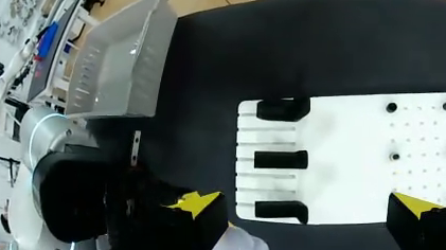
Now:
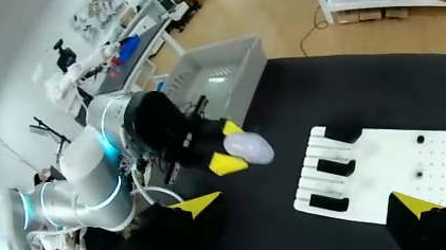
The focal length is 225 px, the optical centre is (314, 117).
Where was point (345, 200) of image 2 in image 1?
[303, 205]
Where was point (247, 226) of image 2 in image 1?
hidden
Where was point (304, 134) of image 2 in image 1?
[232, 112]
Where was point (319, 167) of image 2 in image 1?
[257, 162]
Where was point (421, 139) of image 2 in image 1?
[392, 107]
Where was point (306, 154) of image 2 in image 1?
[238, 141]
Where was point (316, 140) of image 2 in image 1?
[246, 121]
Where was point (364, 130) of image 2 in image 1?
[314, 100]
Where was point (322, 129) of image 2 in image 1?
[253, 105]
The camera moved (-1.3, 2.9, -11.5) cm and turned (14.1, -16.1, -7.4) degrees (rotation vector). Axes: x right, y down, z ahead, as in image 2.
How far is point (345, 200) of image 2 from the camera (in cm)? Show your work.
Match in image 1: (303, 205)
Lens distortion: too large to triangulate
Depth ≈ 30.1 cm
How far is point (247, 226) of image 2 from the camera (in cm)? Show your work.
Match in image 1: hidden, so can't triangulate
Depth ≈ 37.2 cm
